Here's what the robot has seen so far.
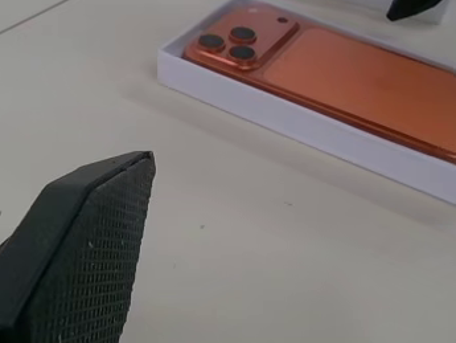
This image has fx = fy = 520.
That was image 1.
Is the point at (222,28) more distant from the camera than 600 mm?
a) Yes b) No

b

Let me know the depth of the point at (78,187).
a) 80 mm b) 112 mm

a

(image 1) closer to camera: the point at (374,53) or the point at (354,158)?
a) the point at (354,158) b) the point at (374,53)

a

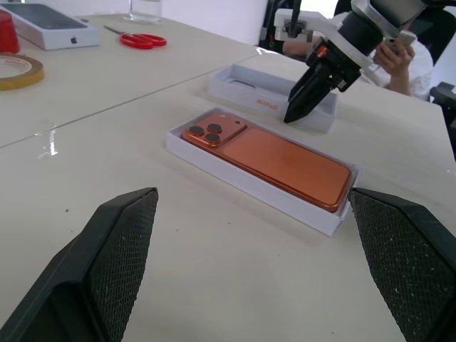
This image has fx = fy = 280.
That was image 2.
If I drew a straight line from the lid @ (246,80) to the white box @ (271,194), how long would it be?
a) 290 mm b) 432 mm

a

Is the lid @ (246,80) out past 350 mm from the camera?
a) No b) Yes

b

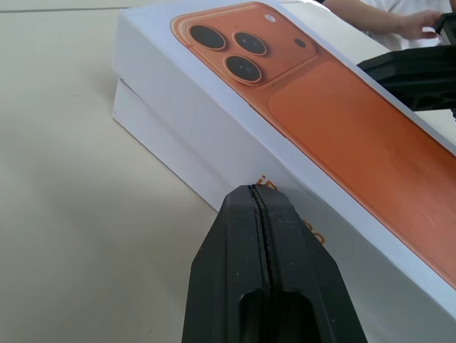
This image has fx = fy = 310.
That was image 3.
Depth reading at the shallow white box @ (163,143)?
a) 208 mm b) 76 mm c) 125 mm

c

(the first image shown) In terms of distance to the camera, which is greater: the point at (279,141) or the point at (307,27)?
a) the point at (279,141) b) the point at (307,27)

b

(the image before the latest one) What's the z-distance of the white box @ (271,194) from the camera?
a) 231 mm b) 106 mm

a

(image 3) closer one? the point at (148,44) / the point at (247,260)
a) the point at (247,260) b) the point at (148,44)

a

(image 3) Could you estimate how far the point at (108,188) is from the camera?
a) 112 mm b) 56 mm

a

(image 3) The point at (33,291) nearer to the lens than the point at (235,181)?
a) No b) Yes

b

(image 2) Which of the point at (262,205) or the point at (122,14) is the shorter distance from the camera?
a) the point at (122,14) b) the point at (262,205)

b

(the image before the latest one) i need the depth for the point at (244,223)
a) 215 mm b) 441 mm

a

